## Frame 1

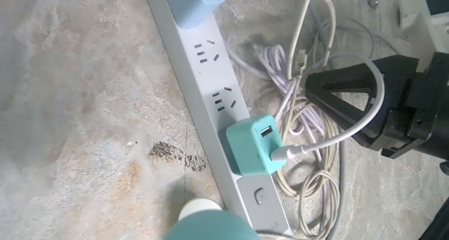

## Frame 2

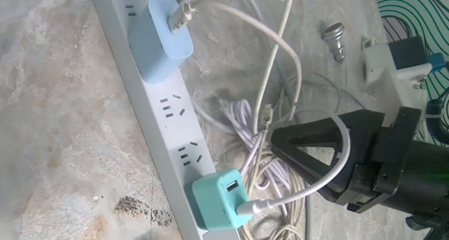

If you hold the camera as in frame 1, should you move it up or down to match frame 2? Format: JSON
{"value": "up"}

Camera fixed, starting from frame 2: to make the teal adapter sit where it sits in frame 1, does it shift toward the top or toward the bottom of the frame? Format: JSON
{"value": "toward the top"}

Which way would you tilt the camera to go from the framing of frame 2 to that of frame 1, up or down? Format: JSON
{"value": "down"}

